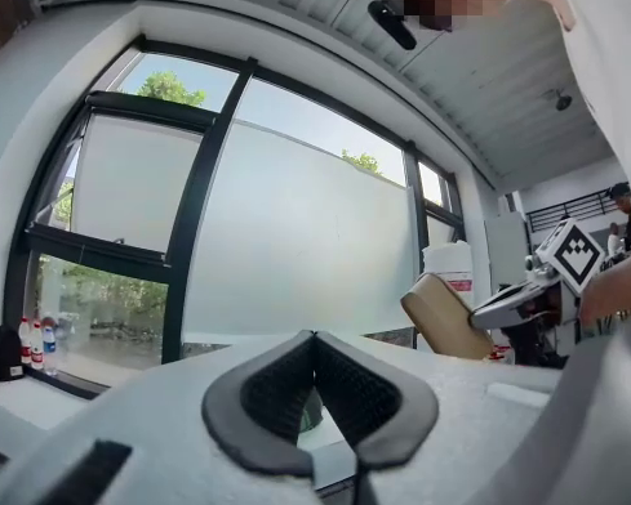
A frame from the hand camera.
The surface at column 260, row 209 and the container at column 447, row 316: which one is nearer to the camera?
container at column 447, row 316
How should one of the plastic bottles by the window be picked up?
Grip it gently around its middle and keep it upright so that it isn't crushed or tipped over.
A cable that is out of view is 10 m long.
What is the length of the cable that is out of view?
10 m
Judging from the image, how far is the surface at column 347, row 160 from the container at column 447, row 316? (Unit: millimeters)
1388
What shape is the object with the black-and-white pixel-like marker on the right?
It looks like a cube with flat, square faces.
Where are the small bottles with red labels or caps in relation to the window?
They are next to the window, at its lower left.
